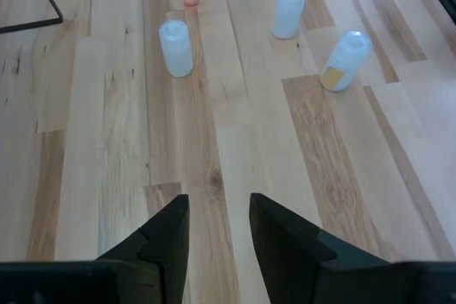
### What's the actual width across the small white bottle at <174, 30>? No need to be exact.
It measures about 33 mm.

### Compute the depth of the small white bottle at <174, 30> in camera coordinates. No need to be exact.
Approximately 303 mm.

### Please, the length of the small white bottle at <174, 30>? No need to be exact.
around 65 mm

